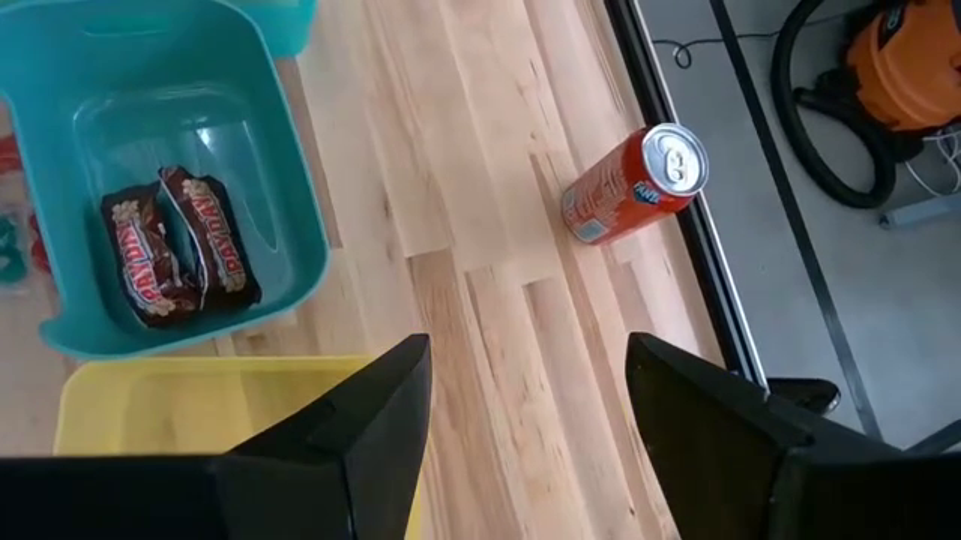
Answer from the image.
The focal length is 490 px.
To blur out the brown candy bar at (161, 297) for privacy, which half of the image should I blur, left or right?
Left
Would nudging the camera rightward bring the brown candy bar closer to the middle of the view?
No
